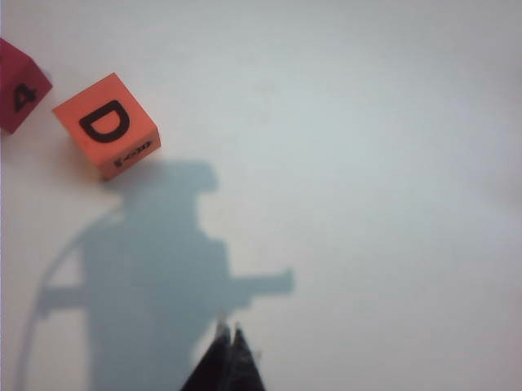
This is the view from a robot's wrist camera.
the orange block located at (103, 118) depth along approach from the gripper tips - 193 mm.
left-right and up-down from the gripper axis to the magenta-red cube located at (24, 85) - Left 173 mm and up 7 mm.
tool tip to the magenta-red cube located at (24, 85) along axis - 211 mm.
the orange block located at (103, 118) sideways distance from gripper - Left 112 mm.
